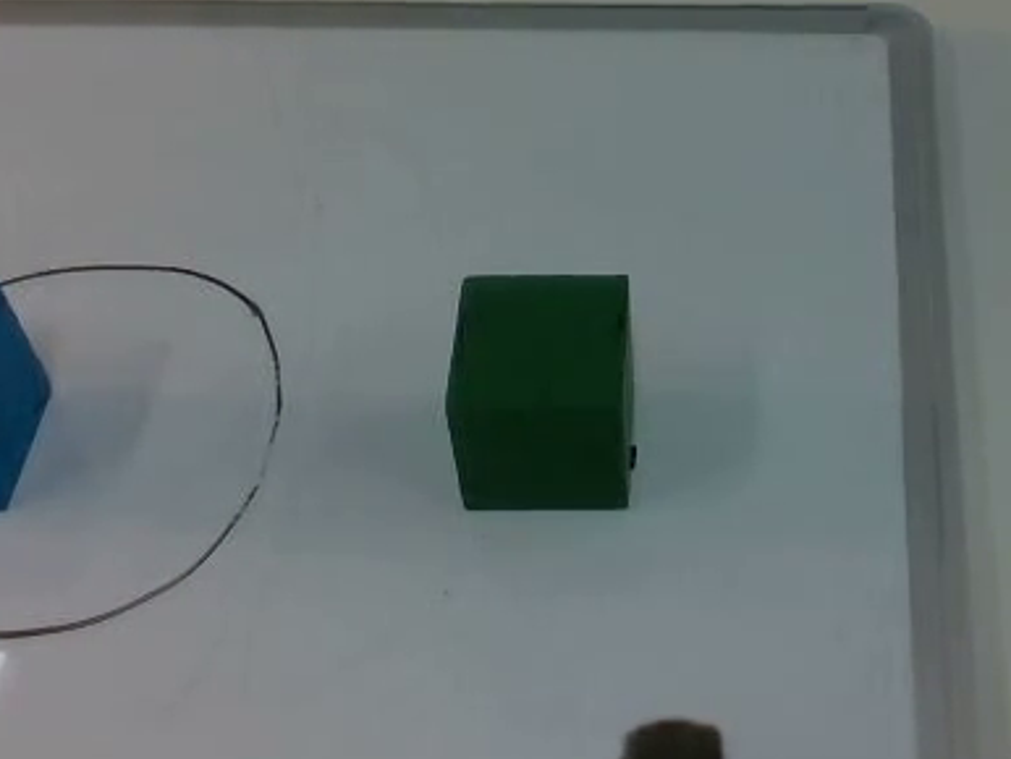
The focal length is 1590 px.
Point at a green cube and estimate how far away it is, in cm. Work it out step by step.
Location: (538, 370)
Opposite edges: (539, 276), (539, 509)
Size in the image = 509 - 276 = 233 px
True size ≈ 6.8 cm
Depth = focal length * true size / size in the image = 1590 * 6.8 / 233 = 46.4 cm
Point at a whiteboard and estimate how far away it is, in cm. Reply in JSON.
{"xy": [352, 736], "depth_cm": 42.6}
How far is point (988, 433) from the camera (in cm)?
49.3
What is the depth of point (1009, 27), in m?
0.627
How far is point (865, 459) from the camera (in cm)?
48.3
